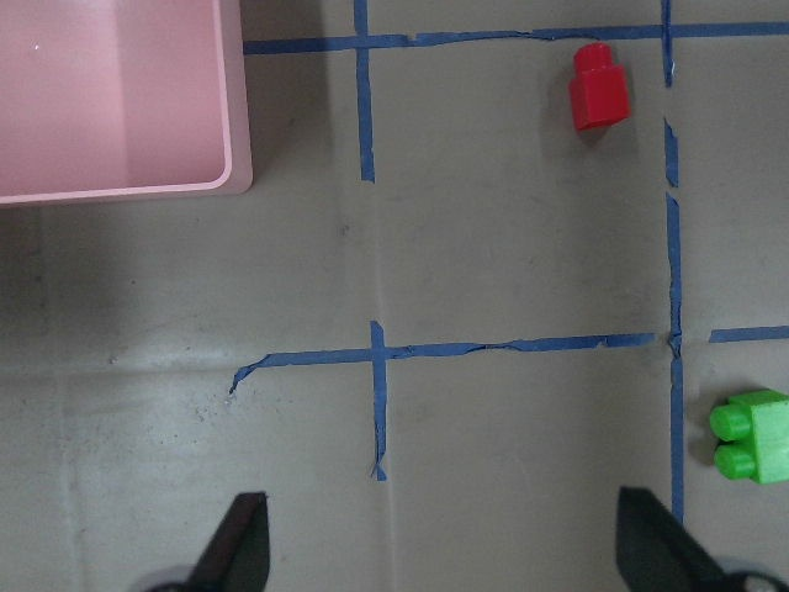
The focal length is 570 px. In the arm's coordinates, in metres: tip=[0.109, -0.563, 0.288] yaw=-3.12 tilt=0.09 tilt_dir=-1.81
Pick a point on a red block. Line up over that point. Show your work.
Red block: pixel (598, 86)
Going straight down, the gripper lands at: (405, 368)
Gap right in the image ≈ 0.142 m
Gap up in the image ≈ 0.207 m
Image right, in the arm's axes = (cos(yaw), sin(yaw)) = (cos(-3.12), sin(-3.12)) = (-1.000, -0.022)
Image up, in the arm's axes = (-sin(yaw), cos(yaw)) = (0.022, -1.000)
Move = gap right × image right + gap up × image up = 0.142 × (-1.000, -0.022) + 0.207 × (0.022, -1.000) = (-0.137, -0.210) m
Goal = tip + move = (0.109, -0.563) + (-0.137, -0.210) = (-0.028, -0.773) m
Length of the move = √((-0.137)² + (-0.210)²) = 0.251 m
Already lined up (within 0.02 m)? 0.251 ≥ 0.02, so no
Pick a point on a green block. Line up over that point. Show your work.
Green block: pixel (752, 426)
Going straight down, the gripper lands at: (405, 368)
Gap right in the image ≈ 0.263 m
Gap up in the image ≈ -0.046 m
Image right, in the arm's axes = (cos(yaw), sin(yaw)) = (cos(-3.12), sin(-3.12)) = (-1.000, -0.022)
Image up, in the arm's axes = (-sin(yaw), cos(yaw)) = (0.022, -1.000)
Move = gap right × image right + gap up × image up = 0.263 × (-1.000, -0.022) + (-0.046) × (0.022, -1.000) = (-0.264, 0.040) m
Goal = tip + move = (0.109, -0.563) + (-0.264, 0.040) = (-0.155, -0.523) m
Length of the move = √((-0.264)² + 0.040²) = 0.267 m
Already lined up (within 0.02 m)? 0.267 ≥ 0.02, so no
